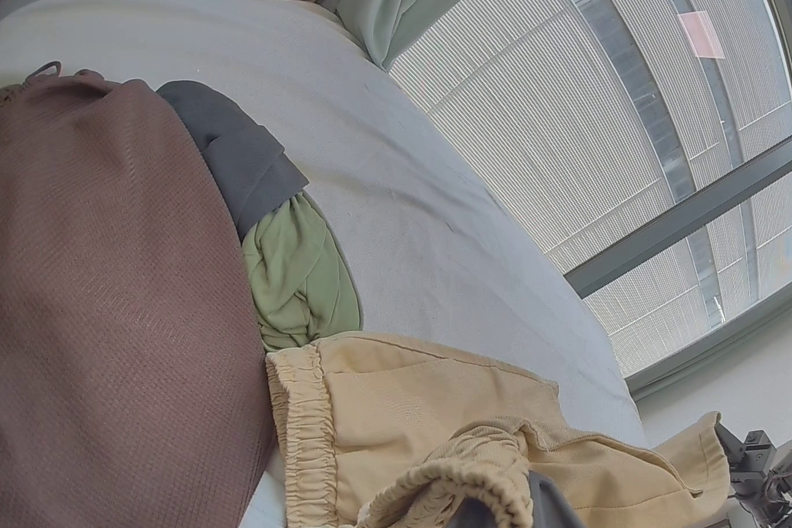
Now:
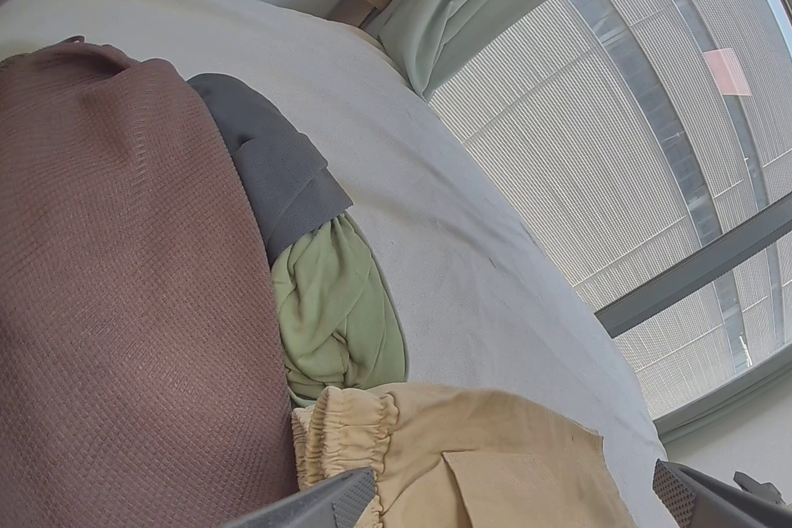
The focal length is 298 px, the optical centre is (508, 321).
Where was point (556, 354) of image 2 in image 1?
[518, 311]
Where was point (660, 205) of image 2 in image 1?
[633, 167]
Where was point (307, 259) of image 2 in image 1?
[271, 233]
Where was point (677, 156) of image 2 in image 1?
[651, 117]
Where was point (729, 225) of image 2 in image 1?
[703, 185]
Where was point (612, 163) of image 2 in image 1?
[584, 124]
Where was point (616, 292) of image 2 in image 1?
[590, 251]
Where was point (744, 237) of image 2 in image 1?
[715, 195]
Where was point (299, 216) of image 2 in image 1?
[262, 197]
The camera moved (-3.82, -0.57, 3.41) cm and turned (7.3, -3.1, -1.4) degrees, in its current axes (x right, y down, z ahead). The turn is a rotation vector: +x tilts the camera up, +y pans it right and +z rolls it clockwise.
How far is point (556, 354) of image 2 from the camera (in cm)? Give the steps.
In image 1: (518, 311)
Lens distortion: small
Corrected for the turn = (518, 311) rotated by (-7.3, 3.1, 1.4) degrees = (534, 350)
Disparity in x = 534 - 556 = -22 px
Pixels from centre = 534 - 508 = 26 px
Depth = (focal length · move right - pixels from centre · move ahead) / disparity = (298 · (-3.82) - 26 · 3.41) / (-22) = (-1138.36 - 88.66) / (-22) = -1227.02 / (-22) = 55.8 cm
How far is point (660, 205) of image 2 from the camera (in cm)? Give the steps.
In image 1: (633, 167)
Lens distortion: too large to triangulate
Estimated depth ≈ 118.4 cm
